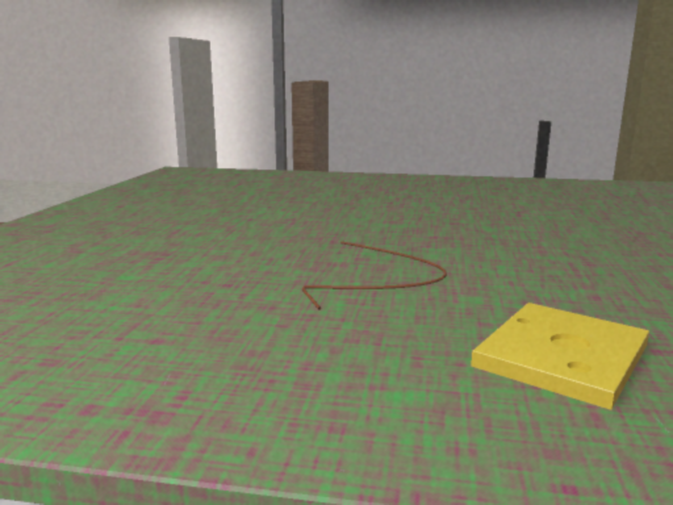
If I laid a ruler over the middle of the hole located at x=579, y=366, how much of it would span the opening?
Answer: 16 millimeters.
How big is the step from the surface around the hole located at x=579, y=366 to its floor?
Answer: 5 millimeters.
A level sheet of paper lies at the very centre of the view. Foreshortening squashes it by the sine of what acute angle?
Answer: 17 deg.
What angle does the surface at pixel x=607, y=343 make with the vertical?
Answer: 90 deg.
